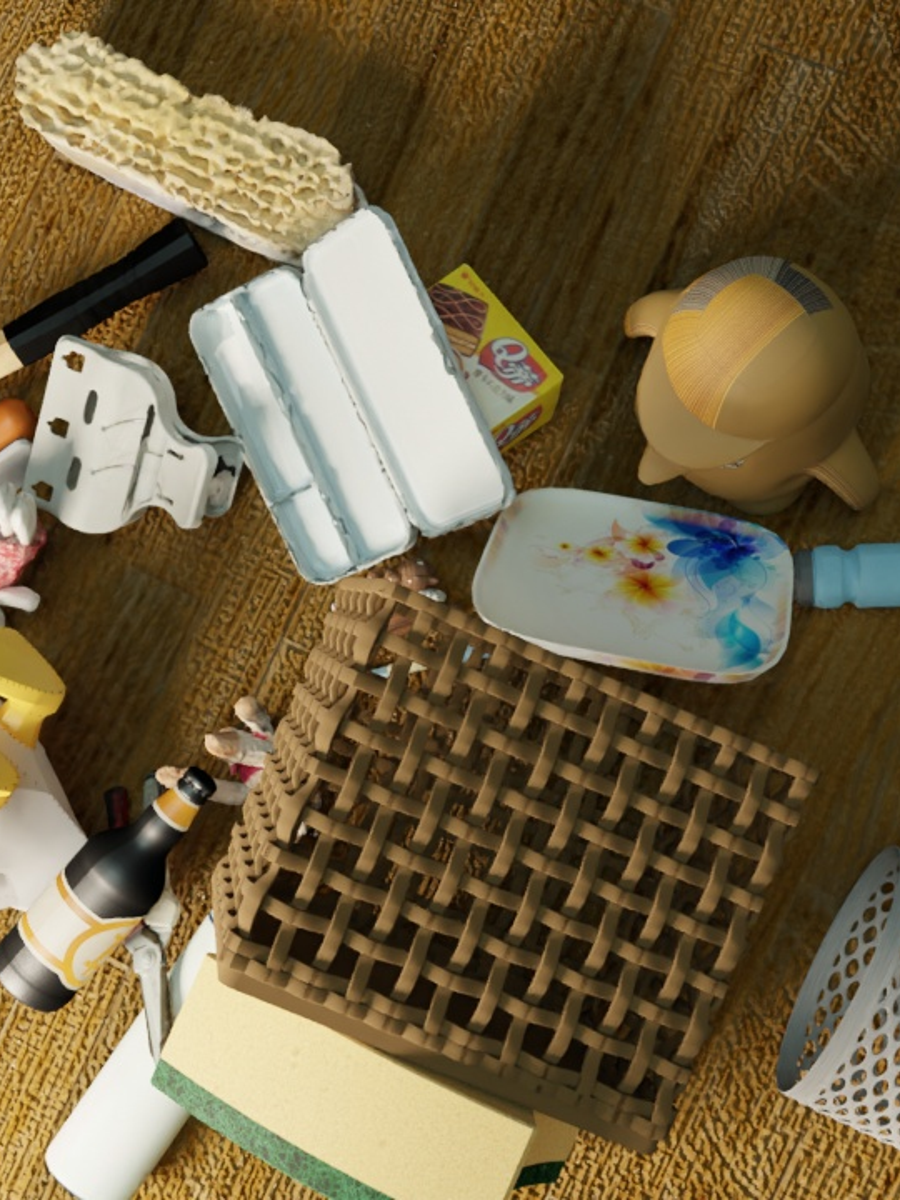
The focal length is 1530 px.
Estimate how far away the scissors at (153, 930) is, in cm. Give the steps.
Edge pixels: (125, 788), (159, 1057)
True span across the line of sight ≈ 17.8 cm
Span in the image = √((159 − 125)² + (1057 − 788)²) = 271 px
Depth = focal length × true span / span in the image = 1530 × 17.8 / 271 = 100.5 cm
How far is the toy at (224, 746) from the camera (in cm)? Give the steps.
Edge pixels: (154, 785), (255, 698)
True span across the line of sight ≈ 8.8 cm
Span in the image = √((255 − 154)² + (785 − 698)²) = 133 px
Depth = focal length × true span / span in the image = 1530 × 8.8 / 133 = 101.2 cm
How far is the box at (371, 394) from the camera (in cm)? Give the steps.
Edge pixels: (309, 244), (444, 535)
True span across the line of sight ≈ 20.7 cm
Span in the image = √((444 − 309)² + (535 − 244)²) = 321 px
Depth = focal length × true span / span in the image = 1530 × 20.7 / 321 = 98.7 cm
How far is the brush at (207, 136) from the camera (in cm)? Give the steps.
Edge pixels: (15, 60), (356, 210)
True span across the line of sight ≈ 26.1 cm
Span in the image = √((356 − 15)² + (210 − 60)²) = 373 px
Depth = focal length × true span / span in the image = 1530 × 26.1 / 373 = 107.1 cm
